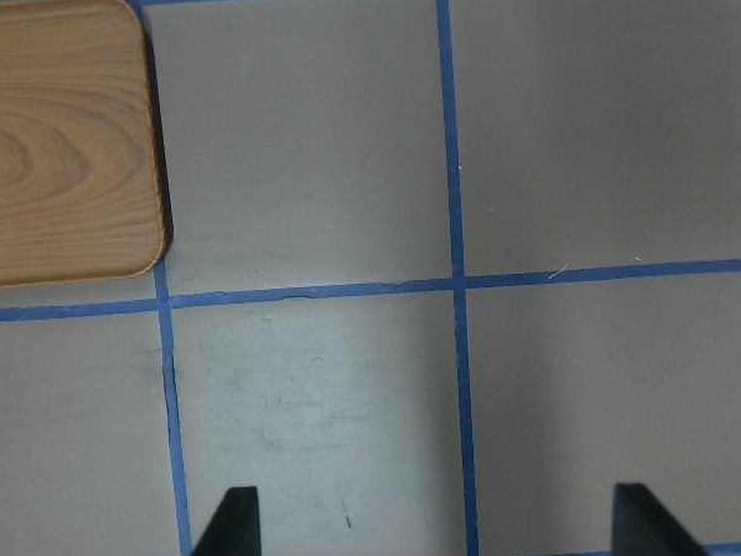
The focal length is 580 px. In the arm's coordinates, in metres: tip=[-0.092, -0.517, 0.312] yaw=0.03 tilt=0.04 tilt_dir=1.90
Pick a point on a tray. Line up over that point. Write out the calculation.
Tray: pixel (74, 210)
Spot straight below the gripper: (407, 335)
Error right in the image ≈ -0.268 m
Error up in the image ≈ 0.105 m
Image right, in the arm's axes = (cos(yaw), sin(yaw)) = (cos(0.03), sin(0.03)) = (1.000, 0.030)
Image up, in the arm's axes = (-sin(yaw), cos(yaw)) = (-0.030, 1.000)
Move = error right × image right + error up × image up = -0.268 × (1.000, 0.030) + 0.105 × (-0.030, 1.000) = (-0.271, 0.097) m
Goal = tip + move = (-0.092, -0.517) + (-0.271, 0.097) = (-0.363, -0.420) m
Length of the move = √((-0.271)² + 0.097²) = 0.288 m
Lined up before moving (within 0.02 m)? 0.288 ≥ 0.02, so no
